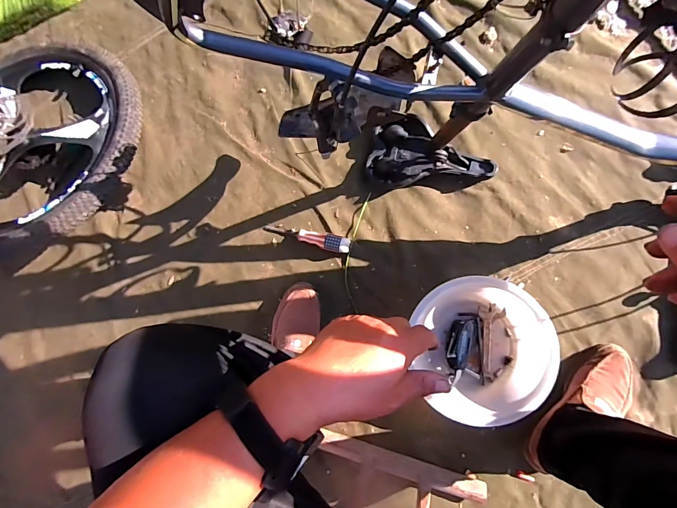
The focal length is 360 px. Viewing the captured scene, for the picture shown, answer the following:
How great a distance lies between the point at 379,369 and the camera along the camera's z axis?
28.8 cm

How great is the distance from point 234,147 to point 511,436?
799 mm

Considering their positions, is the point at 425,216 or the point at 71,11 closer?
the point at 425,216

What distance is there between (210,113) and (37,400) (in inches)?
29.91

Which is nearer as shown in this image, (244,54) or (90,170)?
(244,54)

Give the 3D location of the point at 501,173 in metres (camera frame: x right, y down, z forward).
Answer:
(0.323, -0.159, 0.718)

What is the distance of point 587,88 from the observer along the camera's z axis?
731mm

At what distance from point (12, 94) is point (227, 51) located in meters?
0.747

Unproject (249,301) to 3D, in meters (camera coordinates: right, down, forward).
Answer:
(-0.192, 0.103, 0.783)

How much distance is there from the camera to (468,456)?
683 mm

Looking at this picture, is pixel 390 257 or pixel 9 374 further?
pixel 9 374

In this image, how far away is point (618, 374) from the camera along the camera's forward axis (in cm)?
62.8

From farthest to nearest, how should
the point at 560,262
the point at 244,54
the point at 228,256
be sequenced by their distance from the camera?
the point at 228,256
the point at 560,262
the point at 244,54

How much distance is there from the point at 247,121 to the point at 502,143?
1.759 feet

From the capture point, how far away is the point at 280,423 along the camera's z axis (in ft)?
0.859

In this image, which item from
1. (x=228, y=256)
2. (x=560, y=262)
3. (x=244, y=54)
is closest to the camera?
(x=244, y=54)

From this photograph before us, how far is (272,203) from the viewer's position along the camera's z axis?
0.776 m

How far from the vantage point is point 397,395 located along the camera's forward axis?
305mm

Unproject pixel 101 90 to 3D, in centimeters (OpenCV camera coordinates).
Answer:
(-50.6, -34.9, 77.1)

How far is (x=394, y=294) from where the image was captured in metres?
0.729

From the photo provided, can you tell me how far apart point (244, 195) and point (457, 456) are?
0.677 meters

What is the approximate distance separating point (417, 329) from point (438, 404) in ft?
1.201

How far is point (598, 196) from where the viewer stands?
683mm
